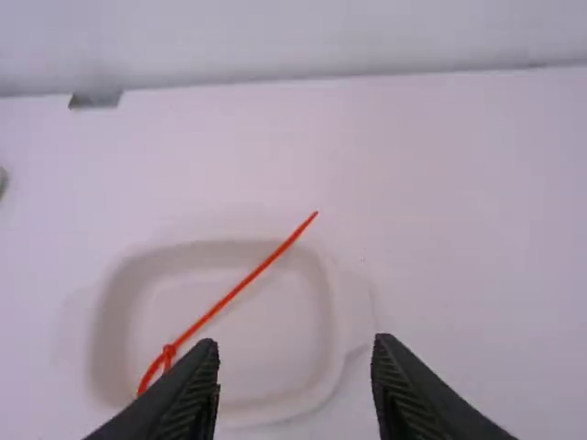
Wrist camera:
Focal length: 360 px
i need the depth for the spot at [382, 385]
(Unit: centimetres) 8.5
Please tell me the depth of the dish at [353, 307] as seen from the camera. (Unit: centimetres) 27.2
Which of the two, the spot at [469, 354] or the spot at [49, 200], is further from the camera? spot at [49, 200]
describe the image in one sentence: A shallow white tray on a white surface with a thin strip, looped at one end, lying across it, and two dark gripper fingers at the bottom edge.
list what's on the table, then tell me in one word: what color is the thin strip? Red
Is the spot at [74, 126] farther from the camera than the spot at [434, 357]? Answer yes or no. Yes.
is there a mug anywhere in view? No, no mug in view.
